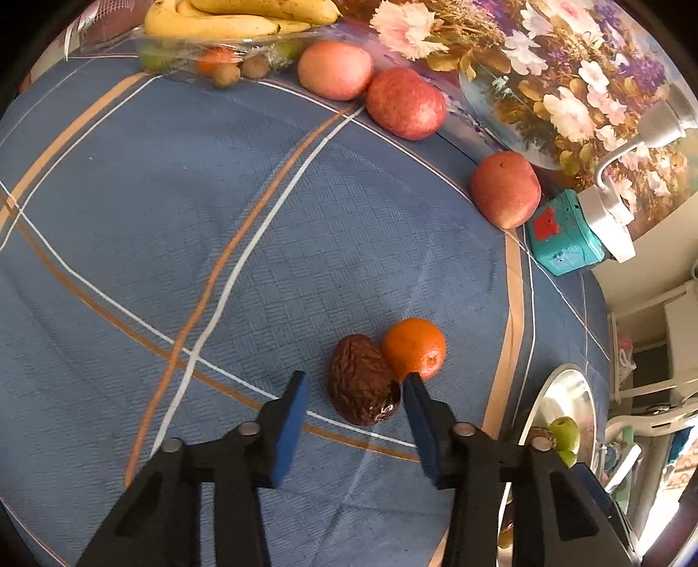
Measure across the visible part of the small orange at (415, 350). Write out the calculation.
Physical span ~ 3.4 cm
Edge pixels: (398, 321), (431, 376)
Span in the image = sqrt((431 - 398)**2 + (376 - 321)**2) = 64 px
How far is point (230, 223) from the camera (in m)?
0.133
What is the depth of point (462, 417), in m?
0.161
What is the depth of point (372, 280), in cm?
15.8
